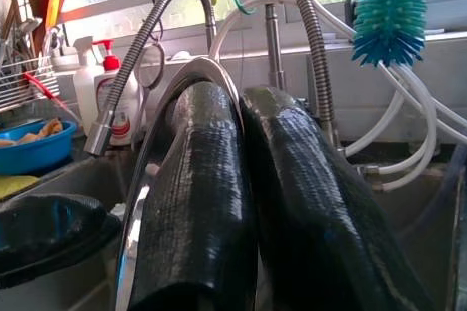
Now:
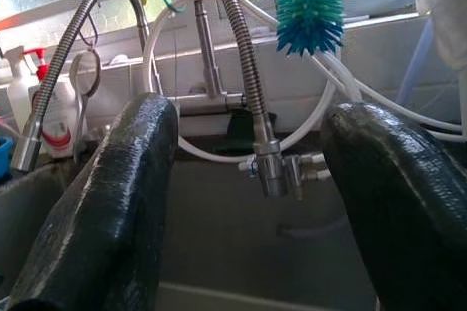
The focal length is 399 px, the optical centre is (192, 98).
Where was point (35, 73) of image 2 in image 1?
[101, 63]
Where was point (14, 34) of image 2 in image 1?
[82, 24]
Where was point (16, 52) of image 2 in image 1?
[85, 41]
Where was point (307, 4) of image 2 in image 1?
[389, 16]
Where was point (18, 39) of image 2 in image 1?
[85, 29]
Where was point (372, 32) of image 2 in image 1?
[448, 47]
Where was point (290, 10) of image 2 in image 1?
[370, 21]
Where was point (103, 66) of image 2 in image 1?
[166, 61]
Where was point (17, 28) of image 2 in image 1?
[85, 19]
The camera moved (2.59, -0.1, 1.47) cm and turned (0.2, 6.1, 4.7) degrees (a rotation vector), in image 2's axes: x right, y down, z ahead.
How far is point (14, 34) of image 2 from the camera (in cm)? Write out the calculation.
Match in image 1: (82, 24)
Lens distortion: small
With the camera's turn undone = (82, 24) rotated by (-0.2, -6.1, -4.7) degrees = (29, 34)
Disparity in x = 29 - 14 = 15 px
Pixels from centre = 29 - 192 = -163 px
Depth = (focal length × move right - pixels from centre × move ahead) / disparity = (399 × 2.59 - (-163) × 1.47) / 15 = (1033.41 - (-239.61)) / 15 = 1273.02 / 15 = 84.9 cm
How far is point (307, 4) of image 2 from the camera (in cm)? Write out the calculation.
Match in image 1: (389, 16)
Lens distortion: small
With the camera's turn undone = (389, 16) rotated by (-0.2, -6.1, -4.7) degrees = (332, 8)
Disparity in x = 332 - 307 = 25 px
Pixels from centre = 332 - 192 = 140 px
Depth = (focal length × move right - pixels from centre × move ahead) / disparity = (399 × 2.59 - 140 × 1.47) / 25 = (1033.41 - 205.8) / 25 = 827.61 / 25 = 33.1 cm
